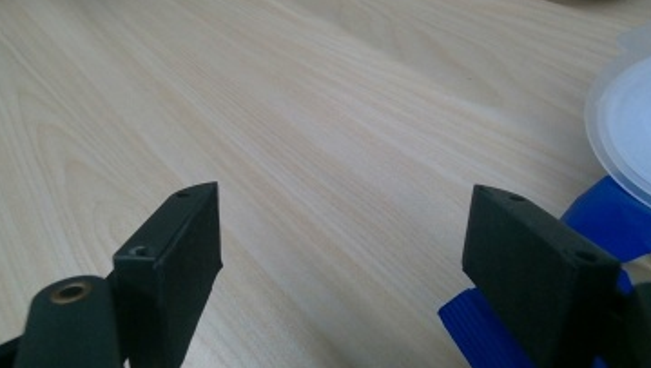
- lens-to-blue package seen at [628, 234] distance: 4.3 inches
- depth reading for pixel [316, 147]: 7.4 inches
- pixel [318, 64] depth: 8.6 inches
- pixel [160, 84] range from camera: 8.9 inches
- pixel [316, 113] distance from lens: 7.9 inches
